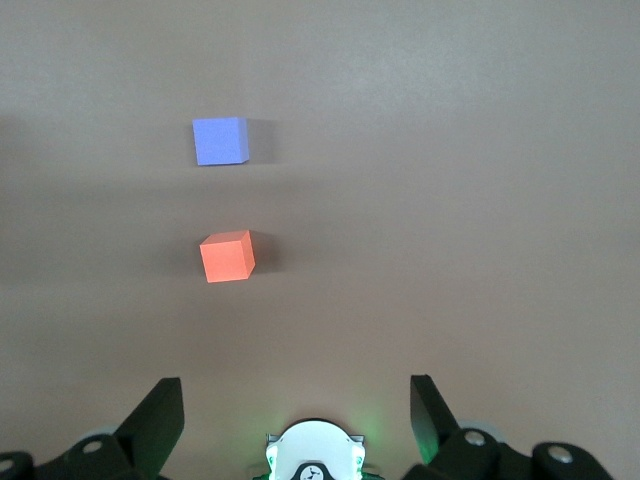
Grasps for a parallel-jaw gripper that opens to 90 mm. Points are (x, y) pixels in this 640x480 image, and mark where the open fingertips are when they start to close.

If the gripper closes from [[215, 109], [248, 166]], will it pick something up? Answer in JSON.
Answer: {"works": true}

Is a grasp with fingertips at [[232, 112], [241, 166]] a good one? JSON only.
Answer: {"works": true}

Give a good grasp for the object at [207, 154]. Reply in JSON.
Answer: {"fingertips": [[218, 171], [219, 108]]}

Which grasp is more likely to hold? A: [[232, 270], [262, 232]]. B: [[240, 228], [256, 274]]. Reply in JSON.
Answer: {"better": "B", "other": "finger_hits_object"}

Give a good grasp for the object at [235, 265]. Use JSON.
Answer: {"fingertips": [[239, 226], [252, 278]]}

